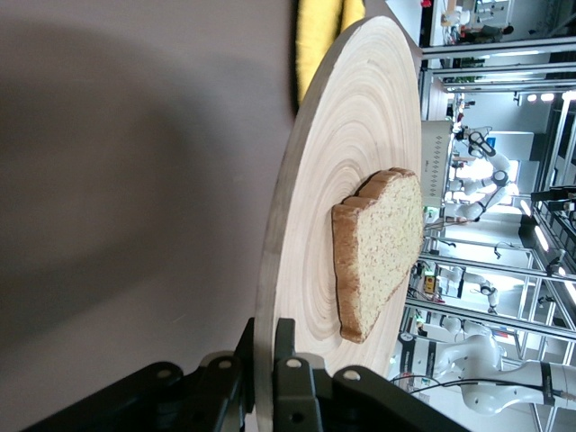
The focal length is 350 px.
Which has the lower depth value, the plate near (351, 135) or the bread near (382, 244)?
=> the plate
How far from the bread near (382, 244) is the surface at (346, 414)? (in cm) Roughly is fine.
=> 17 centimetres
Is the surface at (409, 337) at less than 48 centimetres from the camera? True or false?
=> false
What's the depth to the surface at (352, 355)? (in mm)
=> 275 millimetres
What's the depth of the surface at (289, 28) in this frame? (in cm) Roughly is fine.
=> 41 centimetres
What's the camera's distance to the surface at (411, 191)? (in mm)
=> 284 millimetres
